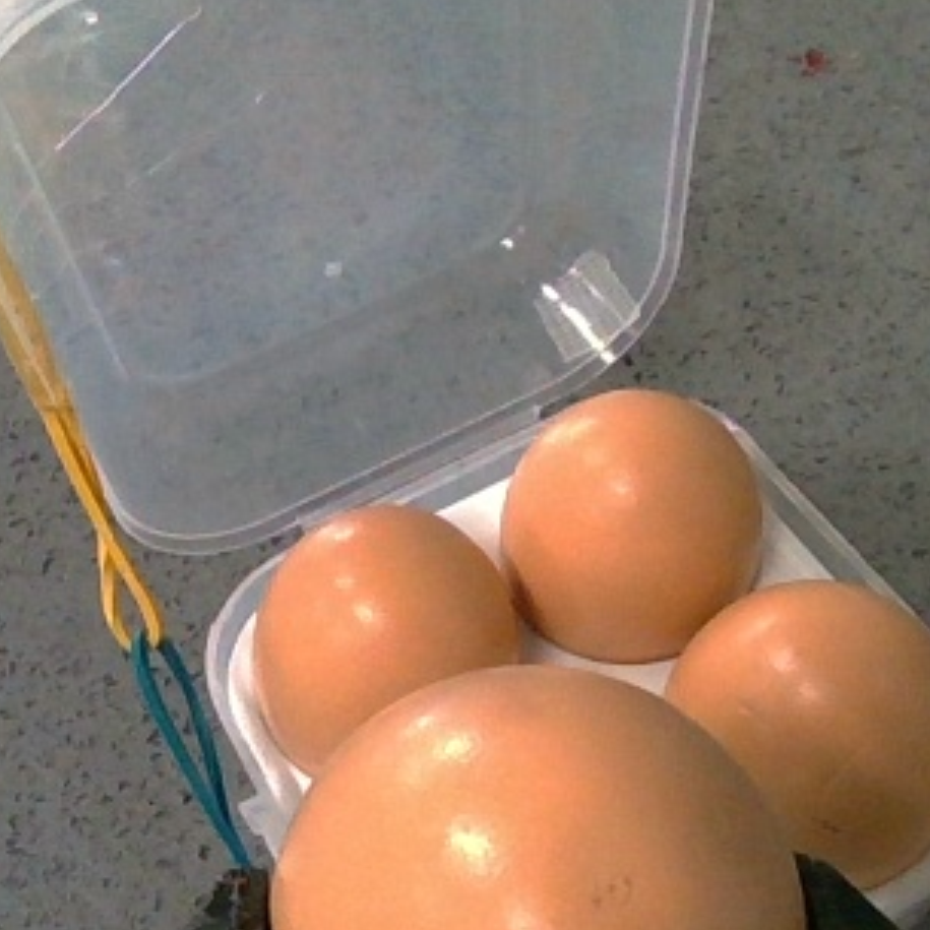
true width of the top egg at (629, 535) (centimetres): 3.9
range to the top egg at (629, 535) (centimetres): 17.8
